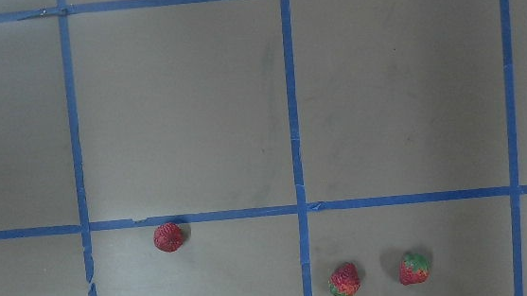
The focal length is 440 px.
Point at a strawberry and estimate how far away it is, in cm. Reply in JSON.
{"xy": [414, 267], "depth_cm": 46.8}
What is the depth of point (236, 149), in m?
0.484
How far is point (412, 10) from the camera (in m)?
0.471
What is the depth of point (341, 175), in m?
0.487
